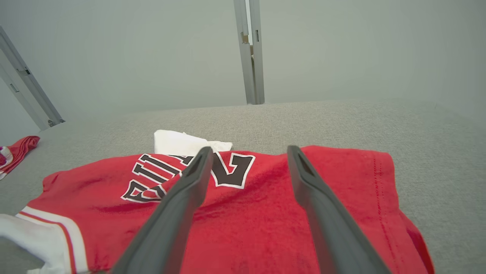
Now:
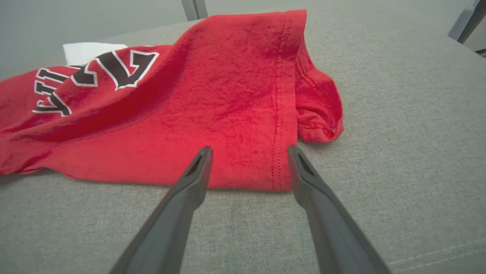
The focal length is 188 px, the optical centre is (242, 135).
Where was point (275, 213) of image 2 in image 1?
out of view
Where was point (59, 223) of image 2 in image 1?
out of view
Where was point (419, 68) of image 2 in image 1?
out of view
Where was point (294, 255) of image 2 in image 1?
out of view
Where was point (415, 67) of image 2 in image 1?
out of view
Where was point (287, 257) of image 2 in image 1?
out of view
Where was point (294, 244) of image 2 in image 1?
out of view
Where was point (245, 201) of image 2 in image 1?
out of view
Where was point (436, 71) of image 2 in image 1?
out of view
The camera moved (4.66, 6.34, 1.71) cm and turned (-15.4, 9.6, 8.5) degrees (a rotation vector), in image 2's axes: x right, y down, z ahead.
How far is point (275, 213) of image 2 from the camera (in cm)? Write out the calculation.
Same point in image 1: out of view, so can't triangulate
Depth ≈ 13.7 cm
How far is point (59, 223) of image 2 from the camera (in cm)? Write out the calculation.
Same point in image 1: out of view, so can't triangulate
Depth ≈ 15.0 cm
